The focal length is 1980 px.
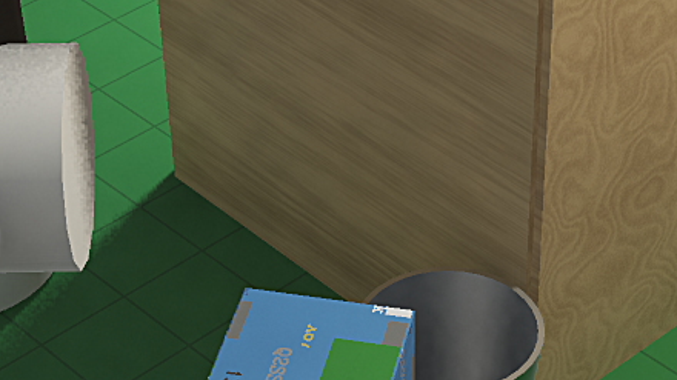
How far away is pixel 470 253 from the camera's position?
969 millimetres

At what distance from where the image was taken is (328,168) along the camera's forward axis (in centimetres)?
103.6

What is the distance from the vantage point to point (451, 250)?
0.981 metres

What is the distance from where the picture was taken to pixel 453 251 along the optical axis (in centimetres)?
98.0

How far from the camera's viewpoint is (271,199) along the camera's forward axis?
3.597 ft

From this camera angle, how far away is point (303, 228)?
108.3 centimetres

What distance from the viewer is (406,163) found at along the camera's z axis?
97.8 cm

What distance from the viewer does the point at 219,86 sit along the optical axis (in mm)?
1087
